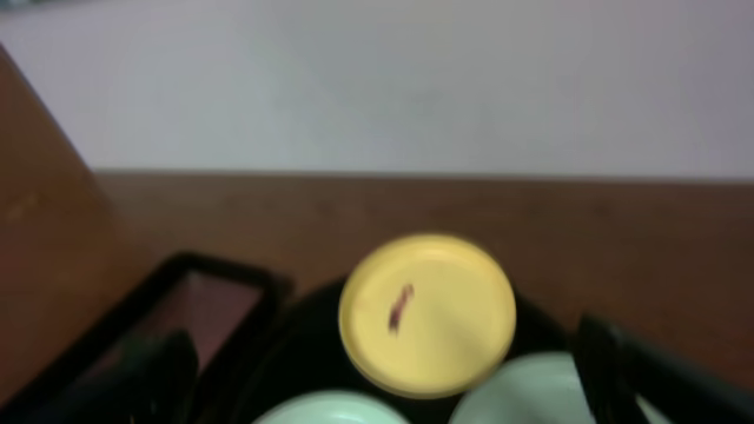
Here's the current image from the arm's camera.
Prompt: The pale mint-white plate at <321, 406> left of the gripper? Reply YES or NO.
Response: YES

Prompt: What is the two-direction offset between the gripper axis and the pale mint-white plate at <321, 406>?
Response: It's 2.0 inches left and 9.5 inches down in the gripper's frame.

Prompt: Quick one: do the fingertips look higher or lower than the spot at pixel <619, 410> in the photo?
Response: In the photo, the fingertips appear higher than the spot at pixel <619, 410>.

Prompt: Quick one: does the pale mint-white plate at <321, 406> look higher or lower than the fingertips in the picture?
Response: The pale mint-white plate at <321, 406> is lower in the picture.

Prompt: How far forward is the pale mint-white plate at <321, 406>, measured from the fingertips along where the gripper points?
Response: Around 6.9 inches forward.

